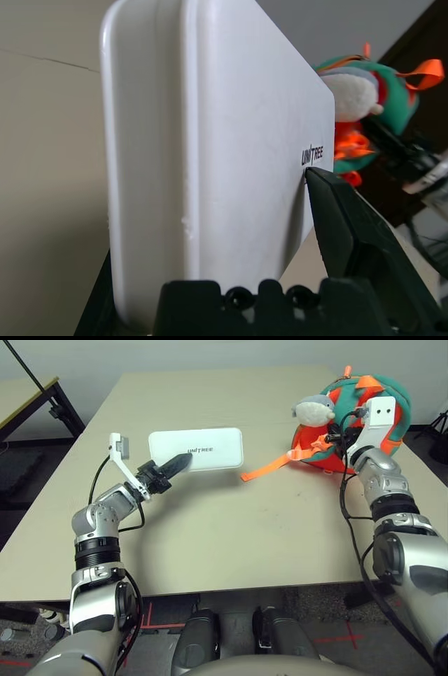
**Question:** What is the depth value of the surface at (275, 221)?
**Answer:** 0.103 meters

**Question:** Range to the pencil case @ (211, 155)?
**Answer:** 0.065 meters

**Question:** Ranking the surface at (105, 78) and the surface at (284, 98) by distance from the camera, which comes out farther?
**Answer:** The surface at (284, 98)

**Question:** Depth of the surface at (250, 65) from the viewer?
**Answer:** 0.078 meters

